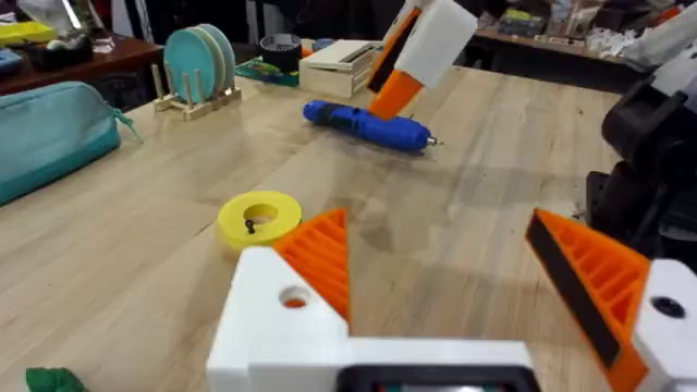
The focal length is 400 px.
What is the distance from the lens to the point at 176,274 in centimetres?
37.6

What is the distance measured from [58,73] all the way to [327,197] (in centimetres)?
102.6

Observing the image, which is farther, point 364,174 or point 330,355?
point 364,174

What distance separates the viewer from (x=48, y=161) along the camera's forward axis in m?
0.475

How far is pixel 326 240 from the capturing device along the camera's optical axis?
0.164 meters

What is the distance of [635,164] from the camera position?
35.0 cm

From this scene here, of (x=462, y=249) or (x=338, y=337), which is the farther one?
(x=462, y=249)

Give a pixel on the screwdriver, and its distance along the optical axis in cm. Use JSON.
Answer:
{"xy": [367, 125], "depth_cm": 58.3}

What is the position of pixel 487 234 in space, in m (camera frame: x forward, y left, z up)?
(0.442, -0.158, -0.039)

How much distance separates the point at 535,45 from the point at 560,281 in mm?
1565

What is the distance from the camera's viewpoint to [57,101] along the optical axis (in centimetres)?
48.9

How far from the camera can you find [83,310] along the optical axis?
339 mm

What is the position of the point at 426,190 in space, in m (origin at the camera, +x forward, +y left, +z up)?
(0.509, -0.104, 0.013)

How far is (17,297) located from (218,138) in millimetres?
321

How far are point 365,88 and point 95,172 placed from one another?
489 mm

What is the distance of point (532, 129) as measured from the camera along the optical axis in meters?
0.669

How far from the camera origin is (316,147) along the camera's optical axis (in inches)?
23.08
